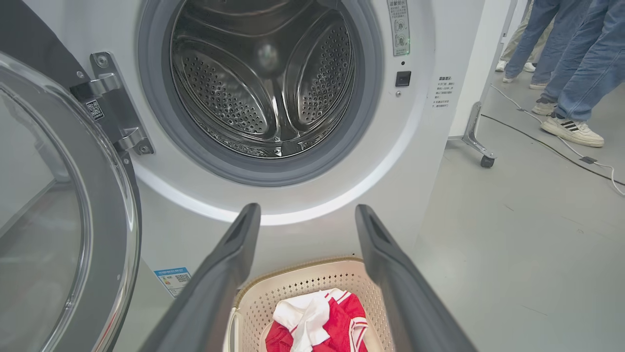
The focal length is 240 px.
Give me the depth of the spot at pixel [579, 164]. (Unit: cm) A rough figure will do. Leave out the unit.
91

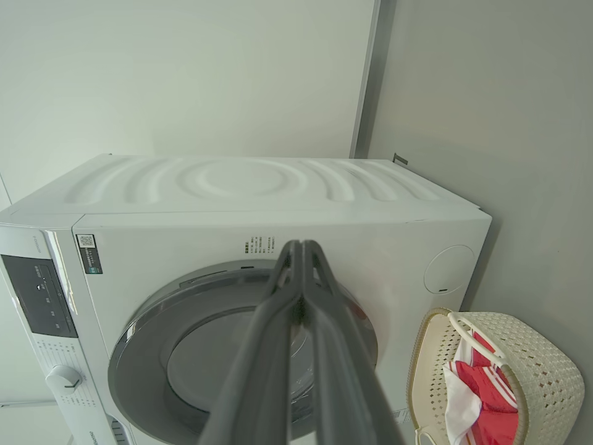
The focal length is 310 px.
Give me the depth of the spot at pixel [396, 57]. (Unit: cm) A rough figure will do. Leave out the unit.
64

